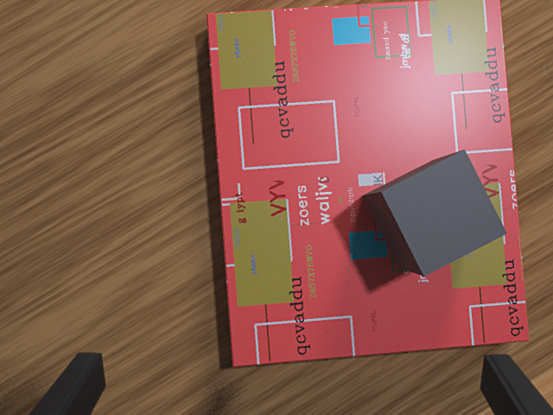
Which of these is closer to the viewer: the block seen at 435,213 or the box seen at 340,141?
The block
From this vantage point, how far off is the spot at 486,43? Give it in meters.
0.286 meters
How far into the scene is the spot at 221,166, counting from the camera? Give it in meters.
0.279 meters
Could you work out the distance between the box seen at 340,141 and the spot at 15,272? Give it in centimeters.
19.8 centimeters
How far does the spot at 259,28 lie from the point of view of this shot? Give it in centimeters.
28.1 centimeters
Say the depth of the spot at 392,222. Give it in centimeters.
24.5 centimeters
